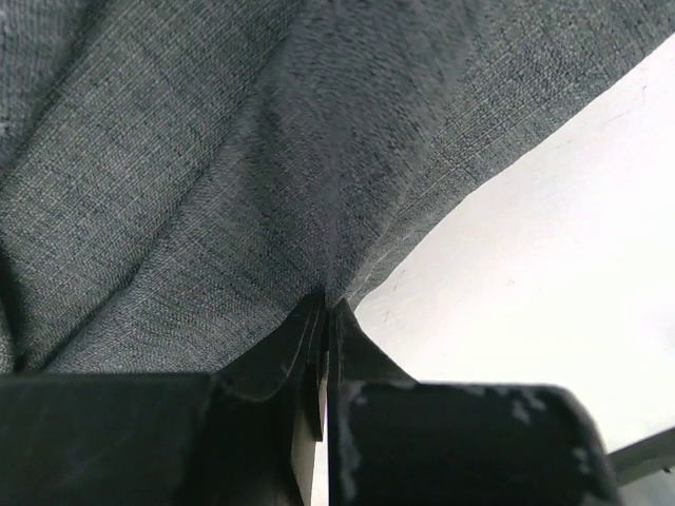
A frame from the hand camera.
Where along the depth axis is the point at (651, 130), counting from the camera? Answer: 15.1cm
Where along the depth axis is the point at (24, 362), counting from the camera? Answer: 15.1cm
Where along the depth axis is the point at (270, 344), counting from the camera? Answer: 9.7cm
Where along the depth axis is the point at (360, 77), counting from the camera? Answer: 11.2cm
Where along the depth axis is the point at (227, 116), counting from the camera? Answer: 12.0cm
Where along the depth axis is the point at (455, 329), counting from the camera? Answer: 20.7cm
